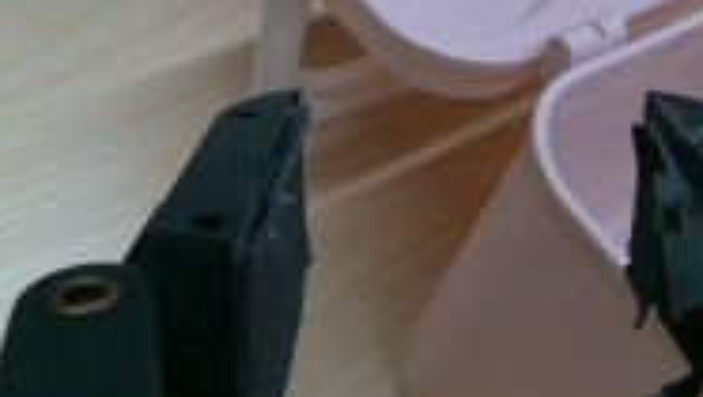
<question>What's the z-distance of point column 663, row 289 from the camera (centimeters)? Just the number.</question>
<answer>8.9</answer>
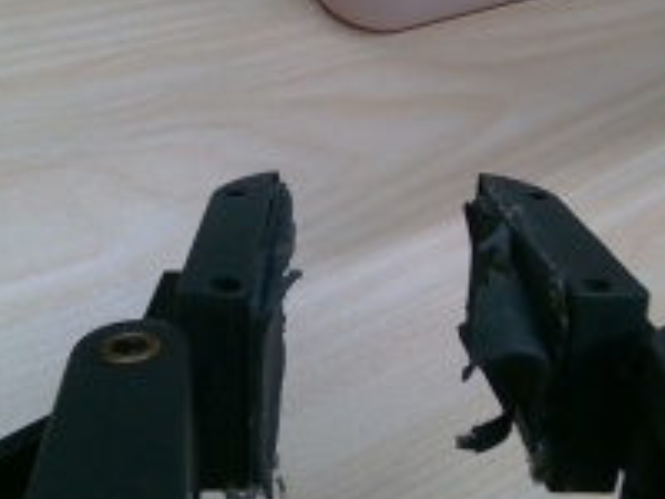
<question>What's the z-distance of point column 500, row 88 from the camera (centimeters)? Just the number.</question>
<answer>22.7</answer>
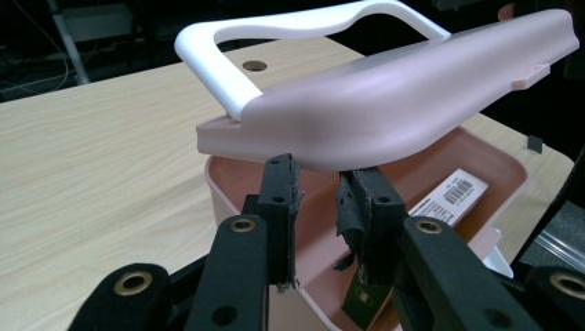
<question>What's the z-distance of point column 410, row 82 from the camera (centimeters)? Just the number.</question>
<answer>9.7</answer>
